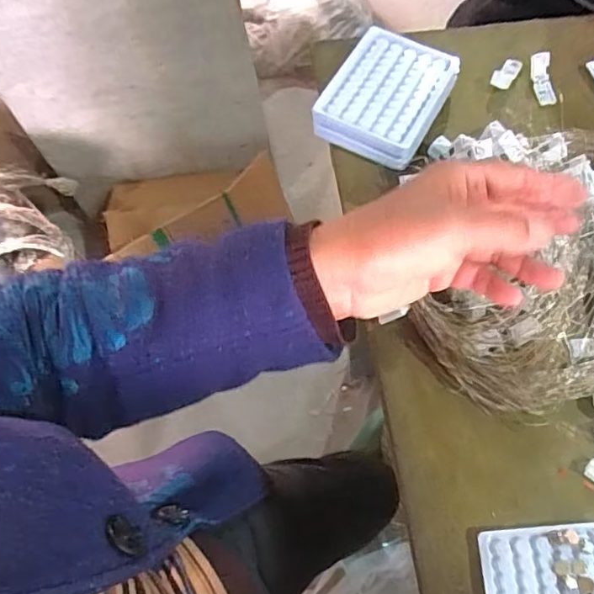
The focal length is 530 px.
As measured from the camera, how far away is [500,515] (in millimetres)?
361

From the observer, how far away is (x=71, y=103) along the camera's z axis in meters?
1.06

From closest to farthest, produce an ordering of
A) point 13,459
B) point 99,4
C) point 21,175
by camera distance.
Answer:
point 13,459 → point 99,4 → point 21,175

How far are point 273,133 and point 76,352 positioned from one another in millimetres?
1293

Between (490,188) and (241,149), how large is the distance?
0.96m

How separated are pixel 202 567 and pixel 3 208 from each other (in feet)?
2.63

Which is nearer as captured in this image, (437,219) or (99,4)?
(437,219)

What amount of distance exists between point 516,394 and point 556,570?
0.13 m

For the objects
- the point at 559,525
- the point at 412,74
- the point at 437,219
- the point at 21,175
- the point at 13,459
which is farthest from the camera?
the point at 21,175

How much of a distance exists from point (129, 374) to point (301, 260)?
0.395 ft

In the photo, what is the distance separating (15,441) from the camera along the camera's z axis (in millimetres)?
237

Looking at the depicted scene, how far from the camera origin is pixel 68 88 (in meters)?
1.03

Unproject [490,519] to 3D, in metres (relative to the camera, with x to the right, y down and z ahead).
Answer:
(0.146, 0.168, 0.360)

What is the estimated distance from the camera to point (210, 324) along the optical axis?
0.971 feet

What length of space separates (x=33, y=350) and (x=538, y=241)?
0.911ft

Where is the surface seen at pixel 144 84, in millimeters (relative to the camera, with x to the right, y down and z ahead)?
(-248, -349, 1040)

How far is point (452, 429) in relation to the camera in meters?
0.40

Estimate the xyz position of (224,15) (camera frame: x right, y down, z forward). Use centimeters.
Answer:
(-10.5, -44.9, 99.8)

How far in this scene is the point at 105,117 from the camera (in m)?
1.09

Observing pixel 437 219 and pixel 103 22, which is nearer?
pixel 437 219

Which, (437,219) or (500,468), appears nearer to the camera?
(437,219)

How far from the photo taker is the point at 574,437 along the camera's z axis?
38.3 cm

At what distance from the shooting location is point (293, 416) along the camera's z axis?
1.14 meters
